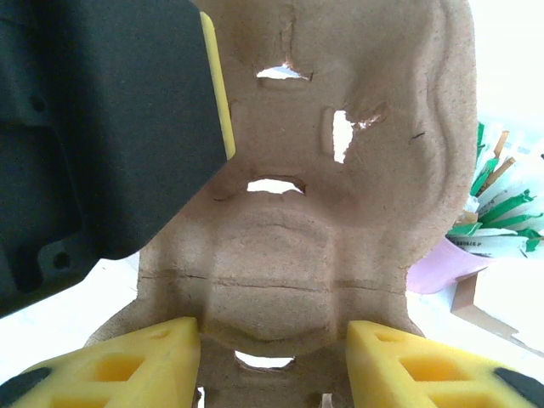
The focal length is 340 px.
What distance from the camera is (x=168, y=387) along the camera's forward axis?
0.07 m

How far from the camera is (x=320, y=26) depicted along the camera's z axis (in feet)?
0.35

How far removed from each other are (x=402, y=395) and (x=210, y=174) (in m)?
0.06

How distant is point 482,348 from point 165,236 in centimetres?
50.4

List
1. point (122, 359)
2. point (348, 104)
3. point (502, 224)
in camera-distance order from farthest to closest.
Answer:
point (502, 224), point (348, 104), point (122, 359)

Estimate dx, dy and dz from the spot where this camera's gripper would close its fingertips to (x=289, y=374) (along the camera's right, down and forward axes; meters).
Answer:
(0.005, 0.014, 0.005)

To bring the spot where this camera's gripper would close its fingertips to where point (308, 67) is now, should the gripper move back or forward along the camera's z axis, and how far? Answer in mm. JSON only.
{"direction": "forward", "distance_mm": 23}

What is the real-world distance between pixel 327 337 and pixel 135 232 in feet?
0.19

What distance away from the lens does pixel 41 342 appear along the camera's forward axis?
1.454 feet

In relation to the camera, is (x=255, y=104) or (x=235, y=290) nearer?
(x=235, y=290)

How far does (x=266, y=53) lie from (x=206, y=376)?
0.345 feet

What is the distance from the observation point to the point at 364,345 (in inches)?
3.02

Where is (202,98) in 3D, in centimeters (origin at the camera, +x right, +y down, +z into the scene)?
(-1.6, -2.5, 7.8)

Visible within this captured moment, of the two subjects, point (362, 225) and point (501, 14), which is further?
point (501, 14)

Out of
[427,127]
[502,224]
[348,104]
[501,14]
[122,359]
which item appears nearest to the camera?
[122,359]

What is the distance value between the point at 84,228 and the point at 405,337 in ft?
0.24

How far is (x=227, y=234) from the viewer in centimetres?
9.2

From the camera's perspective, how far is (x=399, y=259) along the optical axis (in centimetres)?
9.2

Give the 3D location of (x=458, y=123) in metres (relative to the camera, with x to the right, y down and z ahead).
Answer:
(0.050, -0.022, 0.090)

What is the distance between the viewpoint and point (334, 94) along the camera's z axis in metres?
0.12

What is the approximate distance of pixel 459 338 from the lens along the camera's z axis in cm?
44.9

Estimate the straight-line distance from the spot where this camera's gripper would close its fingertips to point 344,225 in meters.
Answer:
0.04

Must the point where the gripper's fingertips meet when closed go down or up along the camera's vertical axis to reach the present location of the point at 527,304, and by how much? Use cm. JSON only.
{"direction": "down", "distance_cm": 9.1}

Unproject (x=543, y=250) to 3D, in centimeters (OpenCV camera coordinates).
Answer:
(23.7, 3.8, 29.1)

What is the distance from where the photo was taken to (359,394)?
0.08 metres

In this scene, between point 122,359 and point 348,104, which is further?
point 348,104

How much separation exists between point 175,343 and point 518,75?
0.65m
